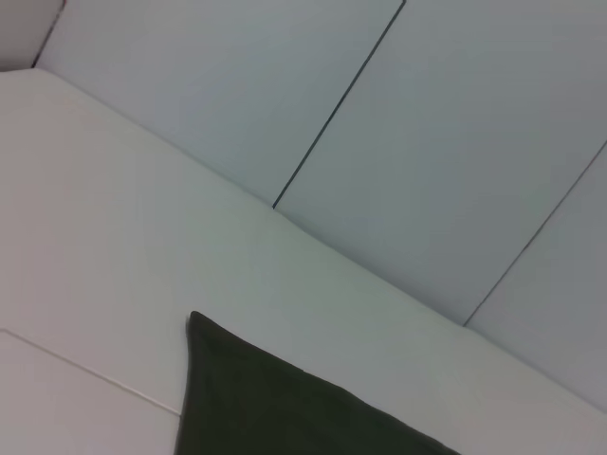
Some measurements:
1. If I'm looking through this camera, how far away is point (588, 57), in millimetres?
about 857 mm
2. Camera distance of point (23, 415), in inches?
about 10.2 in
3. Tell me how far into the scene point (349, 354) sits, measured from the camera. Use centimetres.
about 55.6 cm
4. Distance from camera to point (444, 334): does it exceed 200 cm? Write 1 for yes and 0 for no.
0
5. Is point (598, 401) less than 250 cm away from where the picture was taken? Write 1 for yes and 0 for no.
1
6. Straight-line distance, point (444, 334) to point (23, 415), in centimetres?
about 69.2 cm
